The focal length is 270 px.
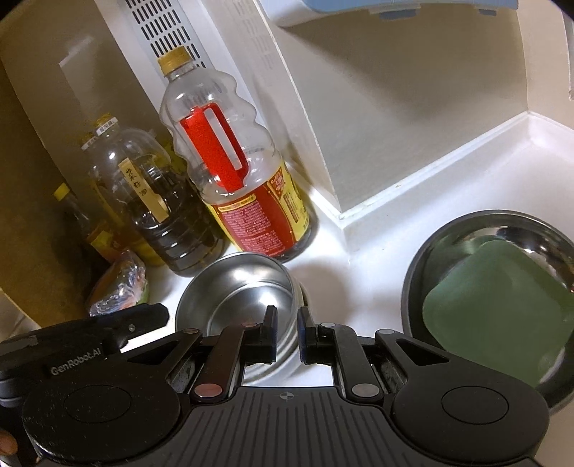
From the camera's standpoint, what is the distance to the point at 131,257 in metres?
0.412

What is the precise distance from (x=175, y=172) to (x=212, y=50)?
0.209m

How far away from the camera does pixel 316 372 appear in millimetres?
246

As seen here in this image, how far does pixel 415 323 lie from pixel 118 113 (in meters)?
0.504

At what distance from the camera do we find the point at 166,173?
0.351 meters

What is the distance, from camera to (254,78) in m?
0.300

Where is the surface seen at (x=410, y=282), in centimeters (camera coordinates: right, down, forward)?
(11.0, 3.0, 22.3)

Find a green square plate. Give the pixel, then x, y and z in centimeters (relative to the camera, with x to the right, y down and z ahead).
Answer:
[495,298], at (20.3, 4.9, 20.4)

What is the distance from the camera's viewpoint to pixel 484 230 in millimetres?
229

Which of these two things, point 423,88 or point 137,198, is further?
point 137,198

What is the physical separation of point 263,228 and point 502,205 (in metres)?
0.333

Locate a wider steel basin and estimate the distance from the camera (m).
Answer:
(520, 233), 0.205 m

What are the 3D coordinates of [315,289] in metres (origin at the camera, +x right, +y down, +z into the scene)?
(0.032, 0.048, 0.321)

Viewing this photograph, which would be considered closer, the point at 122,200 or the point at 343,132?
the point at 343,132

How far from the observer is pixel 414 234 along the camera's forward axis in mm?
317

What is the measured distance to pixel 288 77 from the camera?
0.203m

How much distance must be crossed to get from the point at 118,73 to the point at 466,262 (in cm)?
55.1

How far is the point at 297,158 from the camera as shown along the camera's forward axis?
1.138 ft

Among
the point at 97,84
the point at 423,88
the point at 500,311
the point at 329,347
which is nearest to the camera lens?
the point at 329,347
